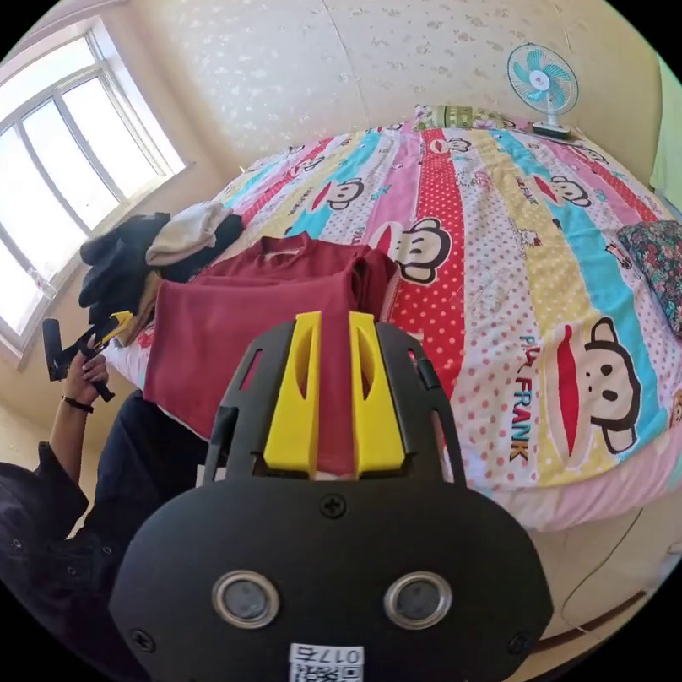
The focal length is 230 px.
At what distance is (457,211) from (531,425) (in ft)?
1.436

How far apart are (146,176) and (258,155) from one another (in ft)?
3.021

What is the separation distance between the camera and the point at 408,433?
0.068m

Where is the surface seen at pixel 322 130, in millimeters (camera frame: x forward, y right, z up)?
(1158, -107, 1366)

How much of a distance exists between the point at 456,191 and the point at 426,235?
0.665 ft

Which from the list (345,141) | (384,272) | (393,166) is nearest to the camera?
(384,272)

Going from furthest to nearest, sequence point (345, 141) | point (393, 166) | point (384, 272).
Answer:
point (345, 141) > point (393, 166) > point (384, 272)

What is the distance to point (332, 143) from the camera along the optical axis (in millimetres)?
1081

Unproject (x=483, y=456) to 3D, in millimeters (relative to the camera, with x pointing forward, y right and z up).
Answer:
(196, 141, -116)

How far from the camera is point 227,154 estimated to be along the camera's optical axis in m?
1.399

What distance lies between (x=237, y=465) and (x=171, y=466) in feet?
1.668

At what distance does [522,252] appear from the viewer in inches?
12.85

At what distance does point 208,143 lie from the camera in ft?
4.273

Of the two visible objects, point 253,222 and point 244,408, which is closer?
point 244,408

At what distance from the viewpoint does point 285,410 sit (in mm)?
73

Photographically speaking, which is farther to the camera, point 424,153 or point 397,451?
point 424,153

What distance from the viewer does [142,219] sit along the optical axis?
1.637ft

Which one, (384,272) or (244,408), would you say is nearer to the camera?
(244,408)

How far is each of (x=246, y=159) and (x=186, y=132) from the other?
0.568 m

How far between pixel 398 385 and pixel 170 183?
6.604ft

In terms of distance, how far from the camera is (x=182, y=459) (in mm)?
400

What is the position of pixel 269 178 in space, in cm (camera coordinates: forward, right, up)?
(99.2, -36.1, 82.3)

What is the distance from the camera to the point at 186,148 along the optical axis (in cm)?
117.9
